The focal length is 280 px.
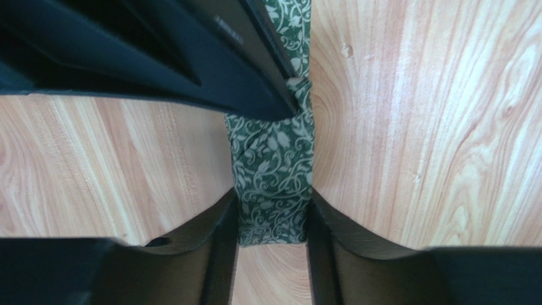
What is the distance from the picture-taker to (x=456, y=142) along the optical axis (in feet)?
0.43

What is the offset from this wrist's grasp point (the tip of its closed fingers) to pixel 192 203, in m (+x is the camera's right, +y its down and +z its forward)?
(-0.049, 0.011, 0.017)

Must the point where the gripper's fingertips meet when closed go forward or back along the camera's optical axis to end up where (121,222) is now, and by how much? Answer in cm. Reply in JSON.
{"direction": "forward", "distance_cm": 3.1}

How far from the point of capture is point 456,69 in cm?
11.5

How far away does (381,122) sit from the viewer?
129mm

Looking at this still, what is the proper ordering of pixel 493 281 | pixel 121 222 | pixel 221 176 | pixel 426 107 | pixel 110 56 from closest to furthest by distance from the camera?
pixel 493 281 → pixel 110 56 → pixel 426 107 → pixel 221 176 → pixel 121 222

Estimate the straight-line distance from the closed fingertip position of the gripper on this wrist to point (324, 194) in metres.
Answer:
0.03

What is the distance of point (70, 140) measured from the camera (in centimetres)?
15.5

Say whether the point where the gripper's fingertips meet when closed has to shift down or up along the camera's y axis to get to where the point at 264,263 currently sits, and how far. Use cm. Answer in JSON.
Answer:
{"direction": "down", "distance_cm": 5.4}

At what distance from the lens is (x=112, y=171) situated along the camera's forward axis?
0.530ft

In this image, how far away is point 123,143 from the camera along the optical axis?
0.15m

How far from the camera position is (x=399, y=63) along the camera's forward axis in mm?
117

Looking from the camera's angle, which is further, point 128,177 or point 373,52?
point 128,177

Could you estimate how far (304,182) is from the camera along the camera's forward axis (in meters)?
0.12

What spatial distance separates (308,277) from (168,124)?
133 mm

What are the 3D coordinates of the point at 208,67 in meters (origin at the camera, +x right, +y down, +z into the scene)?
(-0.019, -0.026, 0.079)

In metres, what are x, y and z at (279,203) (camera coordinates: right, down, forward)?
(0.002, 0.022, 0.122)

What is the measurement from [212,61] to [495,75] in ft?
0.38

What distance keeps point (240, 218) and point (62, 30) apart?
0.09m

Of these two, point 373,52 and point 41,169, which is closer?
point 373,52

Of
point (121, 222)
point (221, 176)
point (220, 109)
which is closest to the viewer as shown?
point (220, 109)

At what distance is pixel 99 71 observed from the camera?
0.08 meters

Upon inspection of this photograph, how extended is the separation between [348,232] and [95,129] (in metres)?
0.14

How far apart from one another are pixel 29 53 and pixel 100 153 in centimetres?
9.2

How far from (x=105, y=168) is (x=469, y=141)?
0.20 metres

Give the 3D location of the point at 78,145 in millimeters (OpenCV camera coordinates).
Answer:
(-113, -5, 156)

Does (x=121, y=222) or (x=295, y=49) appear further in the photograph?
(x=121, y=222)
